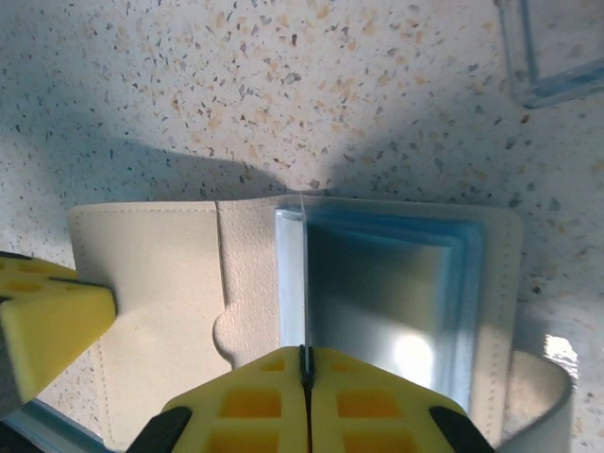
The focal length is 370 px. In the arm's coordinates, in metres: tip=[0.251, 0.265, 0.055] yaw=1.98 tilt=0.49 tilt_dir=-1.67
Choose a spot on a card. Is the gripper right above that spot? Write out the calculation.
Card: pixel (303, 283)
Where the gripper would land: (348, 316)
Gap right in the image ≈ -0.016 m
Gap up in the image ≈ 0.009 m
Image right, in the arm's axes = (cos(yaw), sin(yaw)) = (cos(1.98), sin(1.98)) = (-0.398, 0.917)
Image up, in the arm's axes = (-sin(yaw), cos(yaw)) = (-0.917, -0.398)
Move = gap right × image right + gap up × image up = -0.016 × (-0.398, 0.917) + 0.009 × (-0.917, -0.398) = (-0.002, -0.018) m
Goal = tip + move = (0.251, 0.265) + (-0.002, -0.018) = (0.249, 0.247) m
Length of the move = √((-0.002)² + (-0.018)²) = 0.018 m
Lined up (within 0.02 m)? 0.018 < 0.02, so yes
